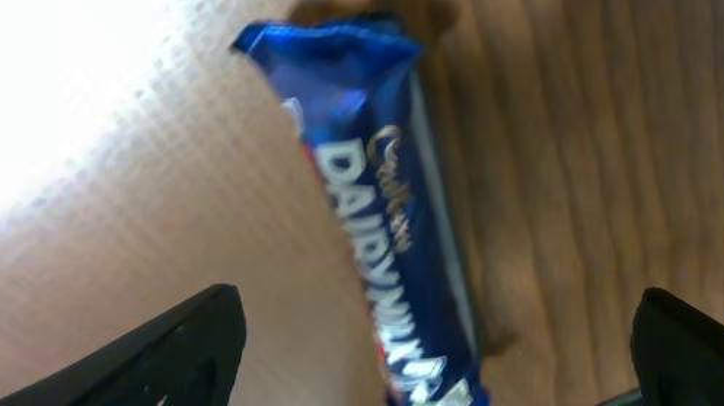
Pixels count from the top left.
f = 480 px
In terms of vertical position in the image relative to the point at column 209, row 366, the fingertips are further up.
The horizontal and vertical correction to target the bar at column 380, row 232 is 11 mm left and 8 mm up.
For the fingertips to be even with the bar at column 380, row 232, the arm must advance 16 mm.
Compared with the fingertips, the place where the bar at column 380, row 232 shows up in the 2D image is higher.
